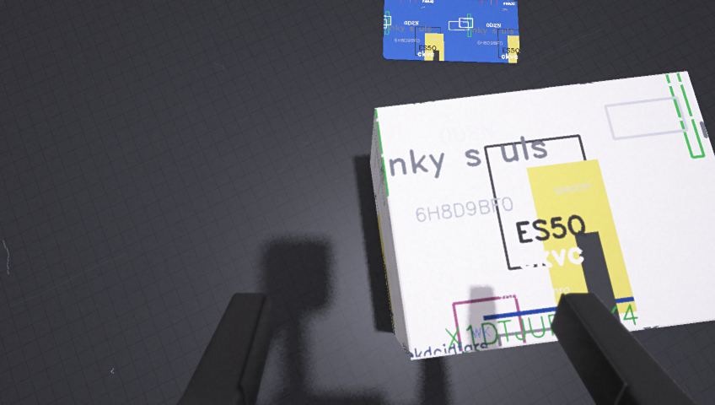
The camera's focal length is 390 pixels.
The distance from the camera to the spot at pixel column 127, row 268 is 8.7 in.
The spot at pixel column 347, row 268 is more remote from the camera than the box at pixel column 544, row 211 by 2.8 in.
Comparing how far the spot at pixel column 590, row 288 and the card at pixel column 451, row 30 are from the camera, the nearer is the spot at pixel column 590, row 288.
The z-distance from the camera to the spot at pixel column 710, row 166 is 6.0 in.
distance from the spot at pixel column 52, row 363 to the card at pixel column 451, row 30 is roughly 11.8 in
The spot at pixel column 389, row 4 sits 9.9 in from the camera.
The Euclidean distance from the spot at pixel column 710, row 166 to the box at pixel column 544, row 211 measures 2.7 in.
